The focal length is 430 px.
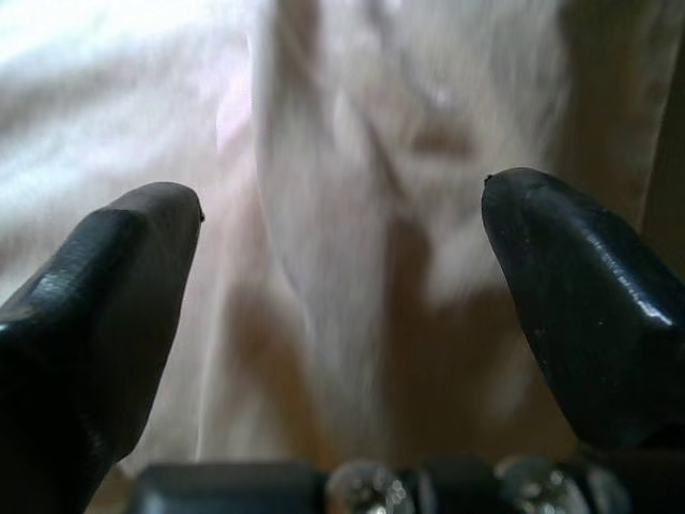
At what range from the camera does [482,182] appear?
0.119 metres

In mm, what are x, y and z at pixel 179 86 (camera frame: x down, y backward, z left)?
(-56, -148, 56)

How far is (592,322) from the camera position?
6.4 cm

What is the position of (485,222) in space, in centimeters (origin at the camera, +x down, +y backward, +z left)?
(-0.7, -10.0, -3.4)

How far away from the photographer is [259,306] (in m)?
0.113

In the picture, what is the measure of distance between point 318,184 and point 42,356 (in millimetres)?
74

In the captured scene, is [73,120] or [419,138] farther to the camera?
[73,120]

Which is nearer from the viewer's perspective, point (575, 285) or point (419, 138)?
point (575, 285)

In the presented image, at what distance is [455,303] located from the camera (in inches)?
4.25

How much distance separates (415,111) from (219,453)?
4.16 inches

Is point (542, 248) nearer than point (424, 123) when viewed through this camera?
Yes

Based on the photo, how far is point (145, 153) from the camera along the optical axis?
145 mm

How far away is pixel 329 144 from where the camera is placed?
0.381 feet

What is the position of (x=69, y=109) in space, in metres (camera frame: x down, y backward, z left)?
(-0.050, -0.153, 0.097)

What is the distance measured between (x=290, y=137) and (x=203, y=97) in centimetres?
4.8

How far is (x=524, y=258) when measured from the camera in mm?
82

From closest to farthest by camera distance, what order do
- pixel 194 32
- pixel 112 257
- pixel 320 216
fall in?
pixel 112 257 → pixel 320 216 → pixel 194 32

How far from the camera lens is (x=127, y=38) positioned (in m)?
0.154

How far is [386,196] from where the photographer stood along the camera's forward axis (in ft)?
0.368

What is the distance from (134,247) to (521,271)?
0.227 feet

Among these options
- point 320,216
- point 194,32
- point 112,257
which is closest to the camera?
point 112,257

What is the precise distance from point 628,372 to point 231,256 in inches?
3.69
